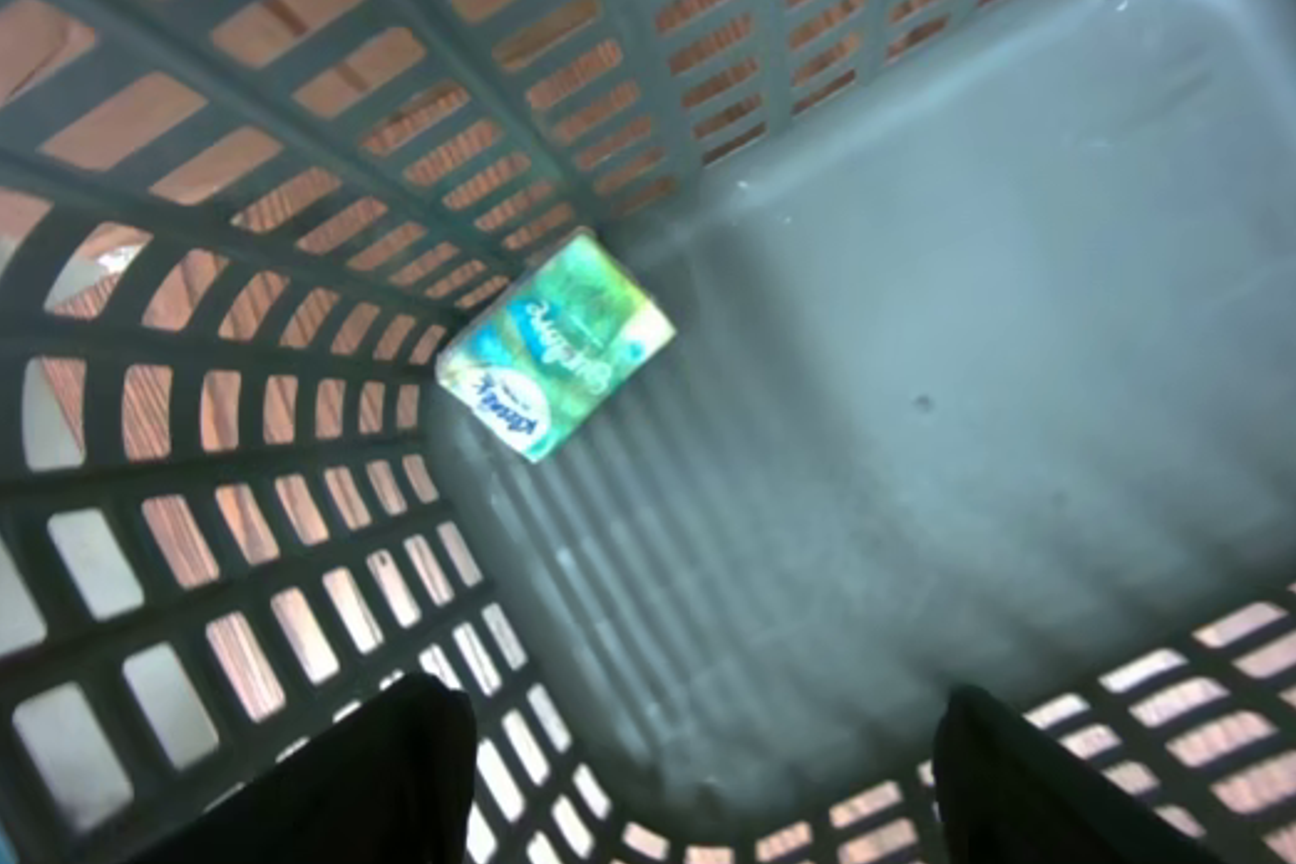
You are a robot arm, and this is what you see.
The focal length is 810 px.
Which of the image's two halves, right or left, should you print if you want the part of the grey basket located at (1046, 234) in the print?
Right.

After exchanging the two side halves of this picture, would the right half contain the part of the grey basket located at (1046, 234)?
No.

